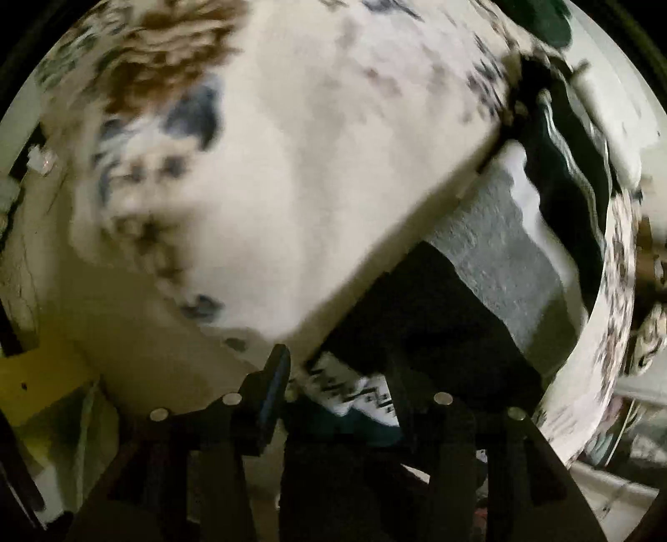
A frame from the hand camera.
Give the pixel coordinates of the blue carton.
can't see any blue carton
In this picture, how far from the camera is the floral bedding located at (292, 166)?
~108 mm
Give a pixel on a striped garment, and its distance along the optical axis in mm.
(500, 266), 128 mm
